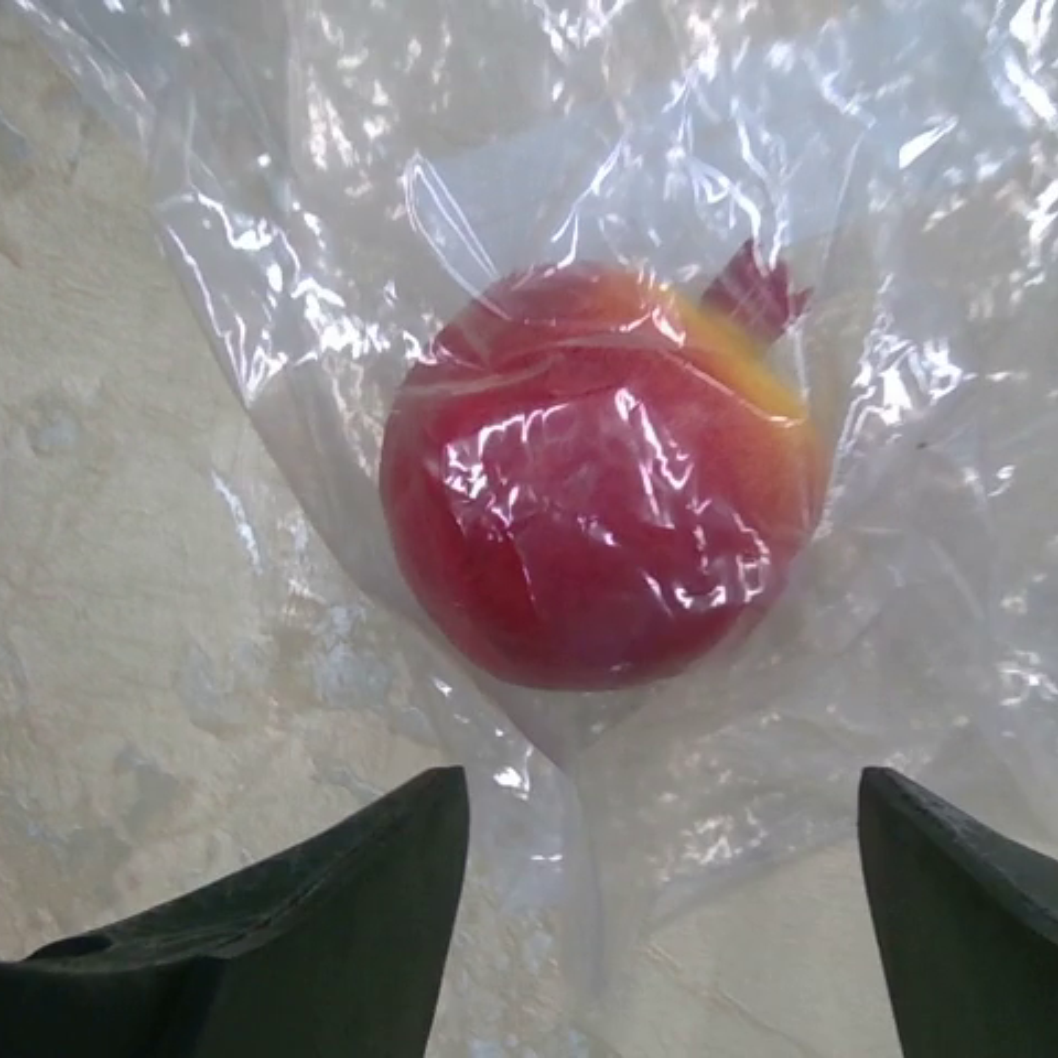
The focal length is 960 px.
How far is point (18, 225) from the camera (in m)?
0.191
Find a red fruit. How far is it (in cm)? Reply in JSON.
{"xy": [600, 474], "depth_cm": 14.6}
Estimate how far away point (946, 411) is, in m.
0.208
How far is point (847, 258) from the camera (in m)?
0.201
